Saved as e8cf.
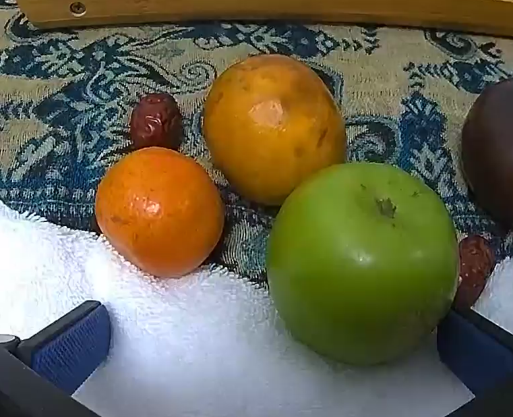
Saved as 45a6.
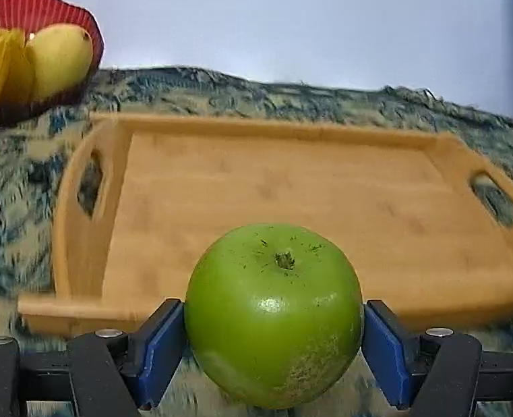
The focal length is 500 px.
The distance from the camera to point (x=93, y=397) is seventy-eight millimetres.
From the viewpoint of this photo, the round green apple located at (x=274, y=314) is one hundred twenty-seven millimetres away.
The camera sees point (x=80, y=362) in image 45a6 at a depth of ninety-one millimetres.
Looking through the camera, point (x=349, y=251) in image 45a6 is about three hundred sixty millimetres away.
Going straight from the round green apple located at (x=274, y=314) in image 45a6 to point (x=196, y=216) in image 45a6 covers two hundred fifty-two millimetres.
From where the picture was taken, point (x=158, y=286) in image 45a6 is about three hundred eight millimetres away.
